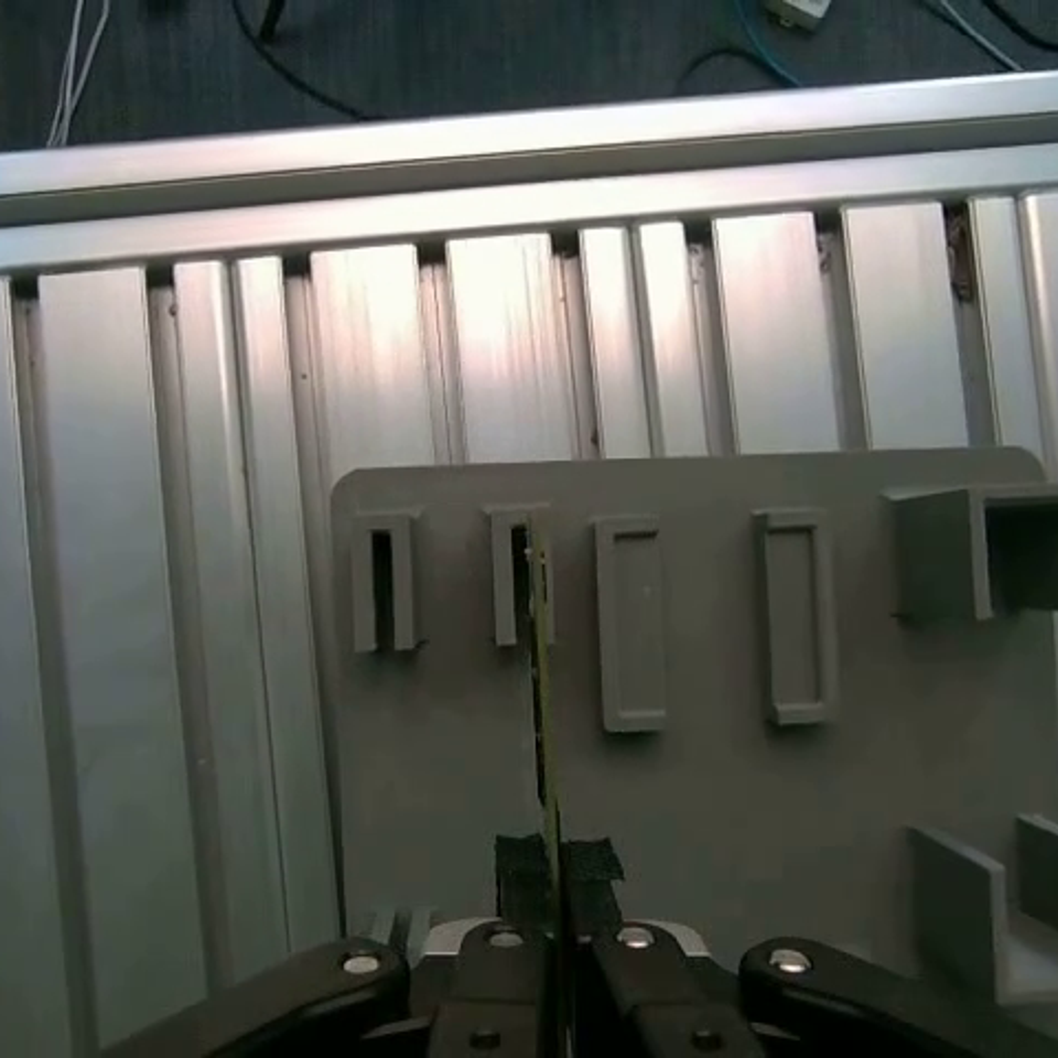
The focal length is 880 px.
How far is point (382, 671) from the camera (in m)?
0.25
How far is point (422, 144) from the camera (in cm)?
25.8
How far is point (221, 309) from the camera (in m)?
0.26
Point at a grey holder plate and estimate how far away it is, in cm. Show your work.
Position in the image: (768, 728)
Opposite edges: (335, 746), (1056, 722)
Size in the image = √((1056 − 335)² + (746 − 722)²) = 721 px
Actual size ≈ 20.7 cm
Distance = focal length × actual size ÷ size in the image = 880 × 20.7 ÷ 721 = 25.3 cm
